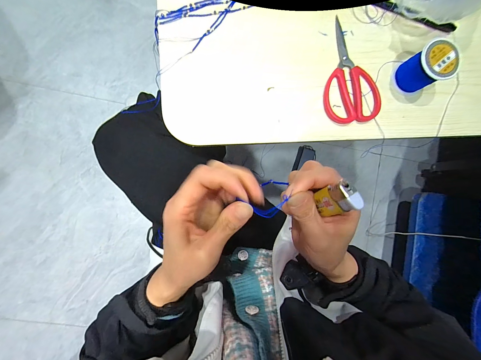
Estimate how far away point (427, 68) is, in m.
0.287
